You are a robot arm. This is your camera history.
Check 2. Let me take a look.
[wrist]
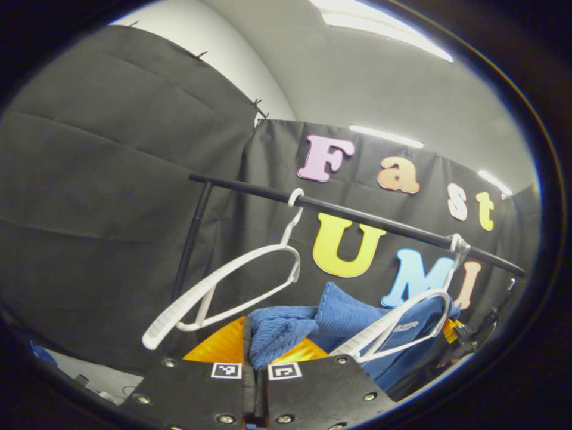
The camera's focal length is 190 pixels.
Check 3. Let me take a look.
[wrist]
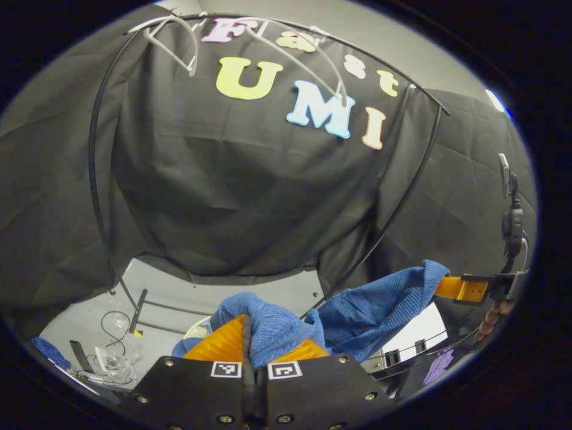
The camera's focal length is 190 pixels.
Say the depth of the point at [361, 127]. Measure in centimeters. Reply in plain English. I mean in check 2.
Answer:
Depth: 272.2 centimetres.
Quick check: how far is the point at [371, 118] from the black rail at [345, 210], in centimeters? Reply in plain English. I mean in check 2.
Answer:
approx 299.1 centimetres
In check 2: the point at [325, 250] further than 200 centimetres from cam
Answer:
No.
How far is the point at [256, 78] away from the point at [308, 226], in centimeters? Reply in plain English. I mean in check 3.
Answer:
Best guess: 101.5 centimetres.
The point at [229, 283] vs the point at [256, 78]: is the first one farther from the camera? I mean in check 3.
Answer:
Yes.
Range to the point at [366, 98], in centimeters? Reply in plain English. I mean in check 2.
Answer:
About 194.4 centimetres from the camera.
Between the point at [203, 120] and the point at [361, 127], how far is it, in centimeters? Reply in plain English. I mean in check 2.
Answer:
Just about 281.6 centimetres.
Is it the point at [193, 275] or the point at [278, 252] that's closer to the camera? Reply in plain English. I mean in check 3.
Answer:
Going with the point at [193, 275].
